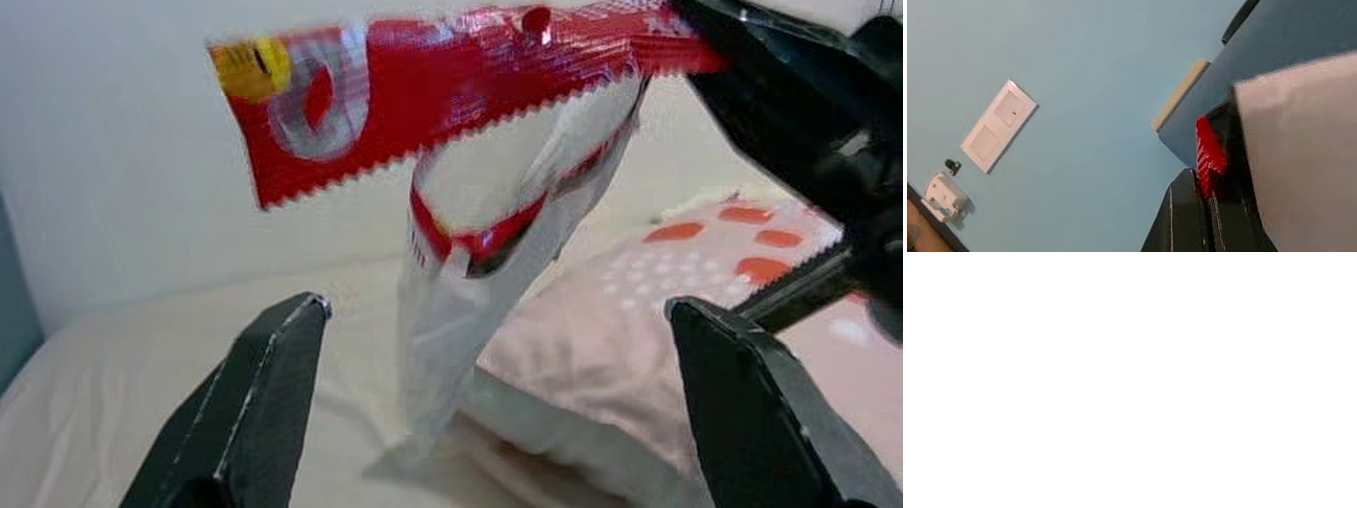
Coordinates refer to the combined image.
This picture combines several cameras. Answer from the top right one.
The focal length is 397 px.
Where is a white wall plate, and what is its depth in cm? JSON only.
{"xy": [999, 127], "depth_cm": 77.8}
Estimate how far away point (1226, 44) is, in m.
0.622
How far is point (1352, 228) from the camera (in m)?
0.103
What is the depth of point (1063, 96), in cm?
77.9
